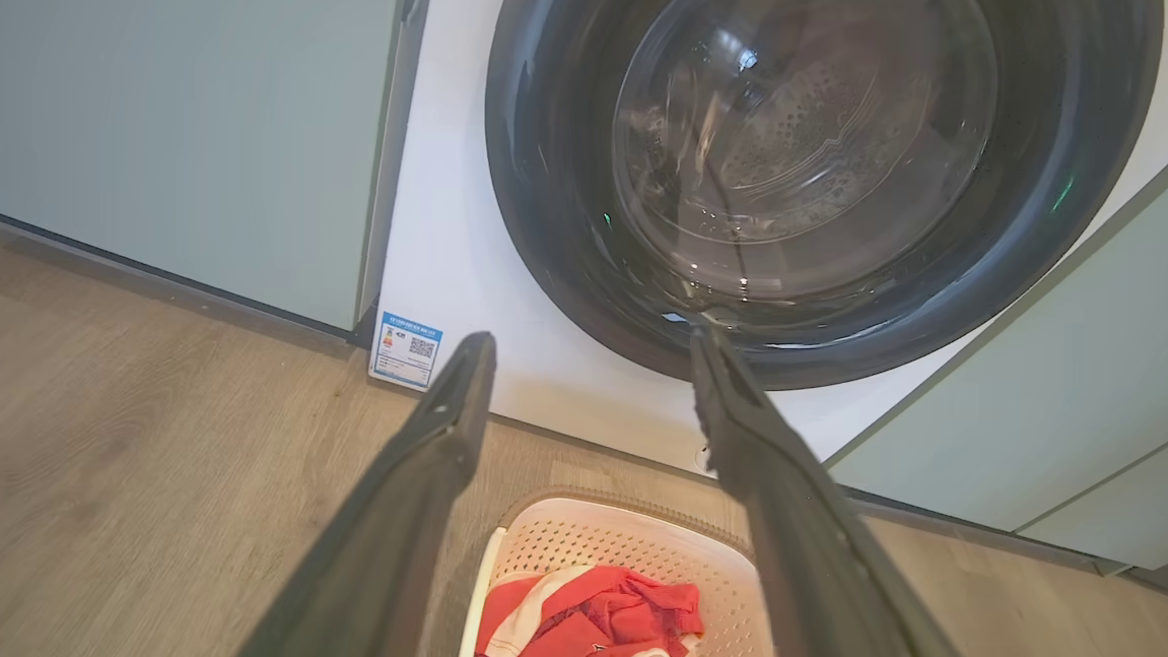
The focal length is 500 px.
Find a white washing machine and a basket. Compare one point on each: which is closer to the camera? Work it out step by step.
White washing machine: at (525, 127), depth ≈ 38.2 cm
Basket: at (565, 531), depth ≈ 50.0 cm
Comparison: 38.2 < 50.0
Answer: white washing machine
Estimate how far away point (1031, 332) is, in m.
0.53
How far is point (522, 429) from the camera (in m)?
0.68
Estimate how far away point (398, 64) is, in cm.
38.8
